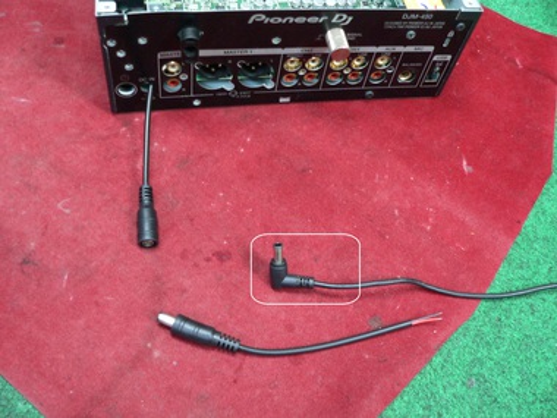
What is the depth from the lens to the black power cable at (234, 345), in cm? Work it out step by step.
Edge pixels: (156, 320), (440, 320)
Actual size parallel to the image plane ≈ 16.2 cm
Apparent size = 440 - 156 = 284 px
Focal length ≈ 580 px
Distance = focal length * actual size / apparent size = 580 * 16.2 / 284 = 33.1 cm
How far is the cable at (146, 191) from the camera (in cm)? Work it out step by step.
Edge pixels: (149, 84), (148, 248)
Actual size parallel to the image plane ≈ 10.5 cm
Apparent size = sqrt((149 - 148)^2 + (248 - 84)^2) = 164 px
Distance = focal length * actual size / apparent size = 580 * 10.5 / 164 = 37.1 cm
